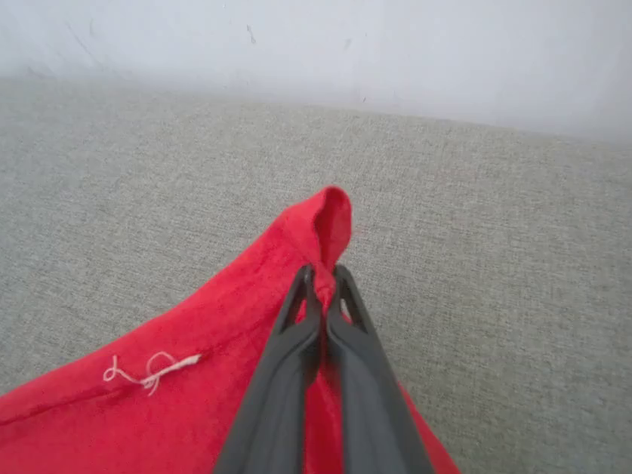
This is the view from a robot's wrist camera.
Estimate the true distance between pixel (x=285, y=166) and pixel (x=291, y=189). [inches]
0.9 in
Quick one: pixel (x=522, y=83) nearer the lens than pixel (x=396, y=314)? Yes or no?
no
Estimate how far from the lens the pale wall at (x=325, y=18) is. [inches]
13.6 in
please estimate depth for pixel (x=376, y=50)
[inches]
13.9 in
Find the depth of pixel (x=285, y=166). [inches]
10.0 in
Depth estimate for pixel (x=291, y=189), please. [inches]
9.4 in
